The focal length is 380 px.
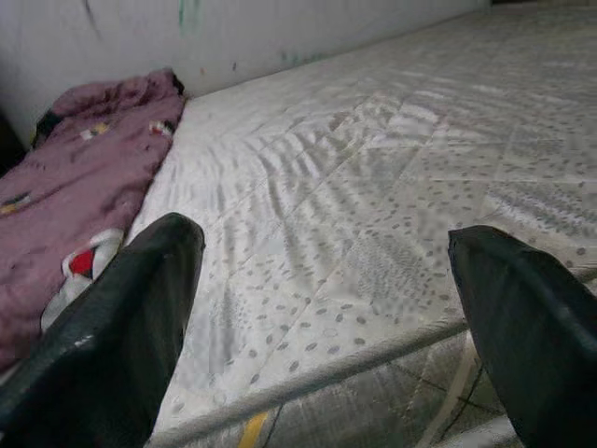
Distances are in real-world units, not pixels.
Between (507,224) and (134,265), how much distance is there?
328 millimetres

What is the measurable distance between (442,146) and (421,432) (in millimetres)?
361

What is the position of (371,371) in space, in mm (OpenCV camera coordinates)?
(47, 97, 243)

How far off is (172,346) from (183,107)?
1.29 metres

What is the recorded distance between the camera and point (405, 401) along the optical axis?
240mm

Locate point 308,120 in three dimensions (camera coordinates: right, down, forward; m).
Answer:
(0.019, -0.201, 0.771)

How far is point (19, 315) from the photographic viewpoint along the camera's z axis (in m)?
0.35

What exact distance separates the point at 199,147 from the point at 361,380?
66.8 cm

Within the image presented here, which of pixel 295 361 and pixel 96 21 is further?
pixel 96 21

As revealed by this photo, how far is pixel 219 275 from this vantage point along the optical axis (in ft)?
1.22

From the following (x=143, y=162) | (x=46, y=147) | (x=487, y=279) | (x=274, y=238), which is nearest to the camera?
(x=487, y=279)

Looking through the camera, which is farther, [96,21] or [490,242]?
[96,21]

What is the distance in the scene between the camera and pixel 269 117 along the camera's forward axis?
0.88 m

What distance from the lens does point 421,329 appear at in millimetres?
255

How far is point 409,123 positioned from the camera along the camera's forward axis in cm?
59.9

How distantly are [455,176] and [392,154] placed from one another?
0.383 feet

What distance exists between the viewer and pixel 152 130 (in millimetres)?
940

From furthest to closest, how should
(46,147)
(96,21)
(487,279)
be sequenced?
(96,21), (46,147), (487,279)

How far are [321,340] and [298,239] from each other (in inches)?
5.51

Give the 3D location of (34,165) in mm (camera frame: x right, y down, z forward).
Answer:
(-657, -134, 939)

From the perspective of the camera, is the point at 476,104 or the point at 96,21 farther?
the point at 96,21

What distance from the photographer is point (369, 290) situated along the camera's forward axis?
0.976ft

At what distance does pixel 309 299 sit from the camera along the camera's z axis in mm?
309
